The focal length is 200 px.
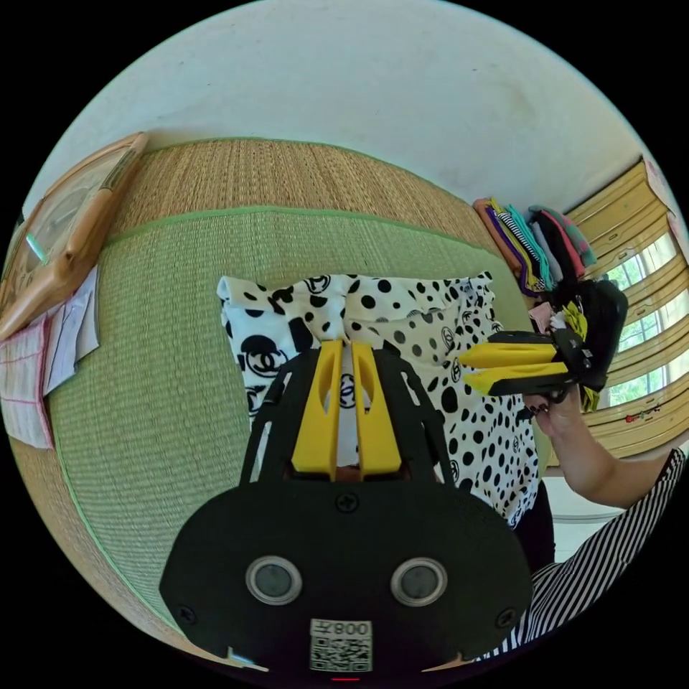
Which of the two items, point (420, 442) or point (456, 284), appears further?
point (456, 284)

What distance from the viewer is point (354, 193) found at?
33.6 centimetres

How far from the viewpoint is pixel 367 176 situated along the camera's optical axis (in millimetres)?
378

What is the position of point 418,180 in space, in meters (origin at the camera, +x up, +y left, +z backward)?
(0.567, -0.233, -0.499)

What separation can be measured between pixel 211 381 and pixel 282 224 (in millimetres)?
229

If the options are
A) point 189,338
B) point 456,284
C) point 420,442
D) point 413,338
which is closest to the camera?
point 420,442

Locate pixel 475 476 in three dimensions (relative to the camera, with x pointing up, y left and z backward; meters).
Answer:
(-0.216, -0.222, -0.268)

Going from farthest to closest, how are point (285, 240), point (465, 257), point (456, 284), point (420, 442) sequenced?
point (465, 257), point (456, 284), point (285, 240), point (420, 442)

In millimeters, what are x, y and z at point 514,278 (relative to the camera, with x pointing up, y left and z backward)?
(315, -720, -656)

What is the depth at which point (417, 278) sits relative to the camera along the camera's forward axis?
32.6cm

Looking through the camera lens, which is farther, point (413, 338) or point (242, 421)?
point (413, 338)

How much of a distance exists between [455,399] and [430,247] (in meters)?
0.318

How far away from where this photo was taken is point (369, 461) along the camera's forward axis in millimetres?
64

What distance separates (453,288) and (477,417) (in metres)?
0.254

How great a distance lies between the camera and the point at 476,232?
23.35 inches

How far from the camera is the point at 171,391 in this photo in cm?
15.2

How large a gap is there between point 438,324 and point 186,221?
0.422m

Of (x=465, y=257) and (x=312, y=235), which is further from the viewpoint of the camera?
(x=465, y=257)

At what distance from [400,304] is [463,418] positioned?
215mm

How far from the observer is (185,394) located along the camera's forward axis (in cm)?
15.8

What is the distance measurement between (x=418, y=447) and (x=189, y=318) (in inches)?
9.21

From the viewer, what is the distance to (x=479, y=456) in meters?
0.286

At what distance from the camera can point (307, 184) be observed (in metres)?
0.291
